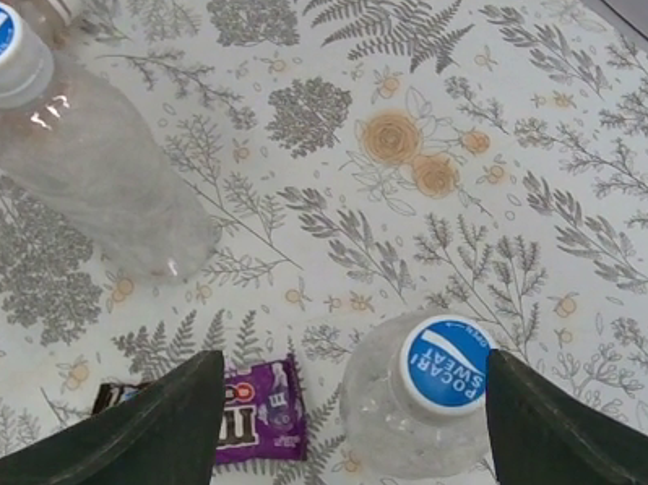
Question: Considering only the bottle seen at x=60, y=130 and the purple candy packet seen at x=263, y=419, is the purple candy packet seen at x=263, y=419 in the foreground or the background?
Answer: the background

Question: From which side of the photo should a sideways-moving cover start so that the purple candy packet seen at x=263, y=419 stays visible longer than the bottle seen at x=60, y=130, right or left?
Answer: left

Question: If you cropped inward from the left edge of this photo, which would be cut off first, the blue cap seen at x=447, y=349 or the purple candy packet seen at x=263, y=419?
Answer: the purple candy packet

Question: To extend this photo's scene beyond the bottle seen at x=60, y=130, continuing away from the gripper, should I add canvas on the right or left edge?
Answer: left

